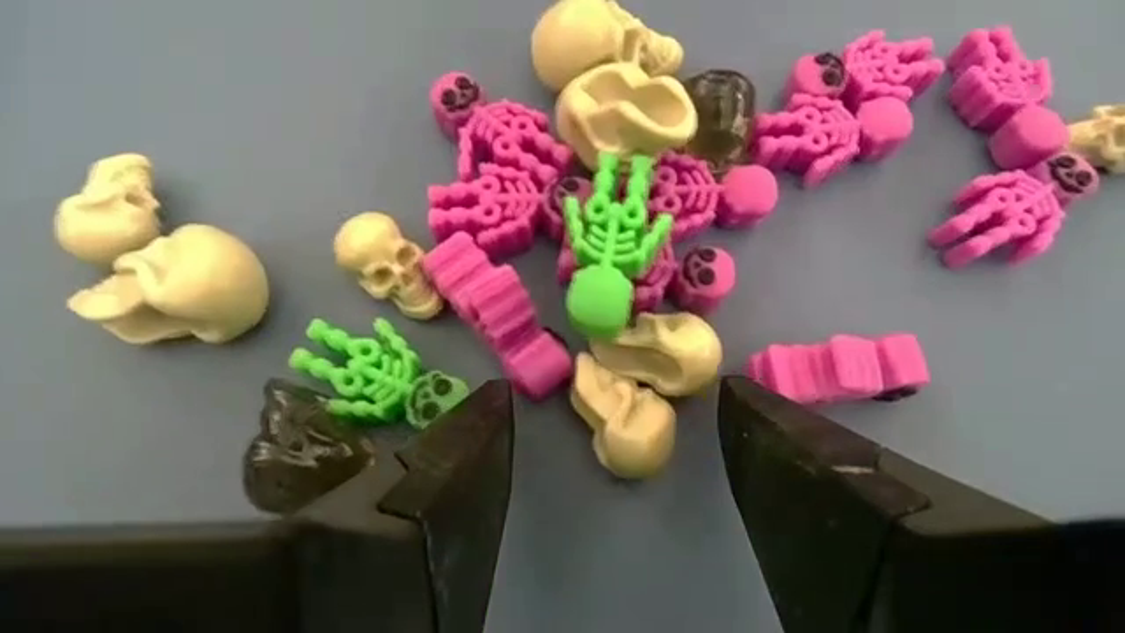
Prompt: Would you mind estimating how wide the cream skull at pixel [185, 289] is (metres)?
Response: 0.020 m.

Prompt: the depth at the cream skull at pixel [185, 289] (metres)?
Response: 0.101 m.

